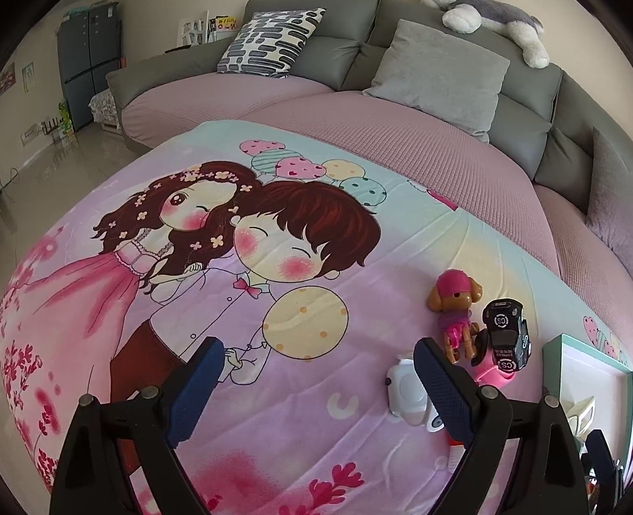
If you measured straight from pixel (x=295, y=320) to pixel (x=491, y=183) with a ruler, what would you get? In centimetres, please. Answer: about 45.4 cm
Farther one, pixel (x=491, y=183) or pixel (x=297, y=235)? Answer: pixel (x=491, y=183)
camera to pixel (x=443, y=454) distance pls
In centimetres, please. Answer: about 12.6 cm
Pixel (x=379, y=70) — depth? In centimetres, please. Answer: about 60.9 cm
Say the depth of pixel (x=193, y=416). In centimetres, please. Answer: about 6.9 cm
